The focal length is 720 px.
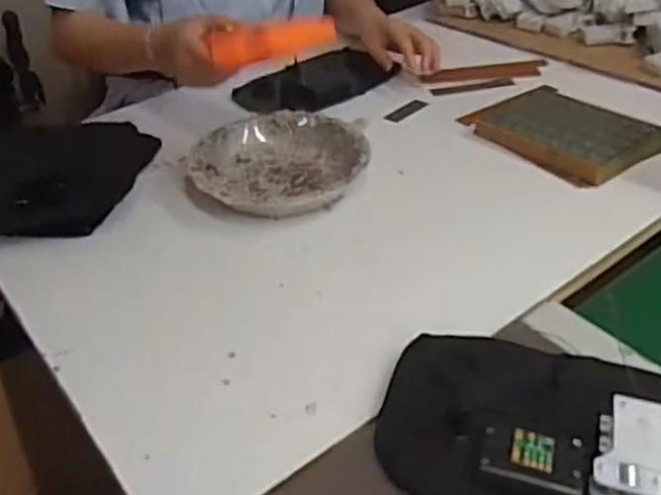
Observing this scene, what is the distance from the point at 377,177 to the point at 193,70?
0.772 feet

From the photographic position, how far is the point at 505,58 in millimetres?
1039

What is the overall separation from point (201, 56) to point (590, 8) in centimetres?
62.3

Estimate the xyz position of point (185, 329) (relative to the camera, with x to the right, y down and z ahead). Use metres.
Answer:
(-0.123, 0.066, 0.607)

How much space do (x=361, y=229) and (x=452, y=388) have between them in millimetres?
225

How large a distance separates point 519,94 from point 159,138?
1.516 ft

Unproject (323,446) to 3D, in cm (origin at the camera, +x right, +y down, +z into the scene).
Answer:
(-0.7, 13.2, 50.7)

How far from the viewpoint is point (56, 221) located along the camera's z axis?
0.718 metres

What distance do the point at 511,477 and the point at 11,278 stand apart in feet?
1.525

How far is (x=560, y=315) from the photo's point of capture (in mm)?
597

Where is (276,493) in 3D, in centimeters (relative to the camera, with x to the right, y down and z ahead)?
(-3.6, 15.4, 48.1)

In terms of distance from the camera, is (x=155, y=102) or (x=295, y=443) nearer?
(x=295, y=443)

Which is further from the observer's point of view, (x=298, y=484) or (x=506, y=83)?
(x=506, y=83)

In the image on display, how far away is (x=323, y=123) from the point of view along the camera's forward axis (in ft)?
2.636

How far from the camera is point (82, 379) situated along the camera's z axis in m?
0.563

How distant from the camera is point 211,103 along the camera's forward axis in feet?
3.183

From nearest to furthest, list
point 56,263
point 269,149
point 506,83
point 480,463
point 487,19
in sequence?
point 480,463 → point 56,263 → point 269,149 → point 506,83 → point 487,19

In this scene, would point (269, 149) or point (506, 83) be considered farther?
point (506, 83)

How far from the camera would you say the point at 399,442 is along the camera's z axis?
48.9 cm

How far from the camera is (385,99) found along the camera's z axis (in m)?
0.951

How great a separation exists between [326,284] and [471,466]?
222 mm

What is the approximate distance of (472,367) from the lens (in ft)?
1.719

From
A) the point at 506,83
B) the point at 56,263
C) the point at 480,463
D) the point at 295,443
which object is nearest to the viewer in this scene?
the point at 480,463
